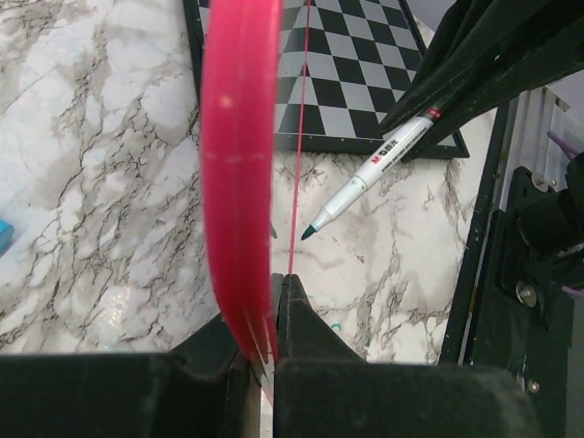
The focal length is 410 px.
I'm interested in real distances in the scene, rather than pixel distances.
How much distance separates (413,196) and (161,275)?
0.281 metres

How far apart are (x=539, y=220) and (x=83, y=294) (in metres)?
0.468

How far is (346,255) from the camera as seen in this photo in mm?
378

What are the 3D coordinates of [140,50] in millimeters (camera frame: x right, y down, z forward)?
(-140, -156, 378)

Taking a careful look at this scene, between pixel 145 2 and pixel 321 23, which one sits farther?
pixel 321 23

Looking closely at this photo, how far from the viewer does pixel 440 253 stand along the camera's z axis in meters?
0.428

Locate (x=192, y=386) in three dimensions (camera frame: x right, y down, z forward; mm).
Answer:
(-11, 18, 42)

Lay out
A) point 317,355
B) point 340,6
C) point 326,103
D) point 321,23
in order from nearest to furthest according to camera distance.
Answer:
1. point 317,355
2. point 326,103
3. point 321,23
4. point 340,6

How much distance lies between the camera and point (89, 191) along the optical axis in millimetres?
306

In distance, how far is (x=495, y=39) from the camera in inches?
6.39

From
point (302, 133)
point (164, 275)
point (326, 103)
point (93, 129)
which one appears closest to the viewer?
point (164, 275)

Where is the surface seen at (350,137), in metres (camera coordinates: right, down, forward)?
(0.059, -0.082, 0.413)

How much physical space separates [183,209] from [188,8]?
205 mm

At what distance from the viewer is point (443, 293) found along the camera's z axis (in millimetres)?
408

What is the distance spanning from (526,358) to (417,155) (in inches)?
13.09

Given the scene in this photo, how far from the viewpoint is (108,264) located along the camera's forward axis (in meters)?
0.289

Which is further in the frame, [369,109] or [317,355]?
[369,109]

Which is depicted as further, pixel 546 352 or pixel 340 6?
pixel 340 6

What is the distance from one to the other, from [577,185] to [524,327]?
157mm

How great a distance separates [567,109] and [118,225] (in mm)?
712

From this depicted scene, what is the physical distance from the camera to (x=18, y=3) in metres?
0.347

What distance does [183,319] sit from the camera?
0.966 ft

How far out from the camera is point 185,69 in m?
0.390
